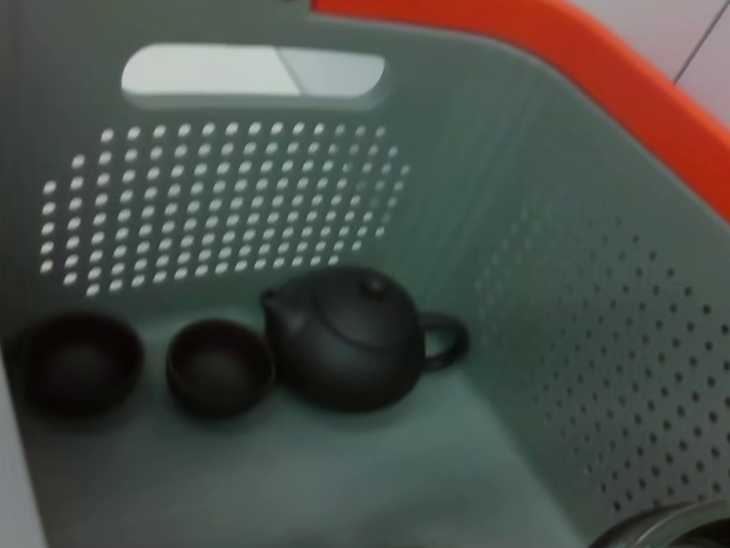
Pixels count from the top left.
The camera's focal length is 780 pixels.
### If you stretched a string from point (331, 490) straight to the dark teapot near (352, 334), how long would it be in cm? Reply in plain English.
Estimated: 7.0 cm.

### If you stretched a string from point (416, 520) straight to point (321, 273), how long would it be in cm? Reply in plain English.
Estimated: 12.5 cm.

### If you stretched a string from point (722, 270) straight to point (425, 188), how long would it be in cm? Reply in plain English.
Estimated: 15.2 cm.

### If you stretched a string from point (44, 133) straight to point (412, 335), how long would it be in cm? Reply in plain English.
Estimated: 18.7 cm.

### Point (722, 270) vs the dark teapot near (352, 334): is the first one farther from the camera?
no

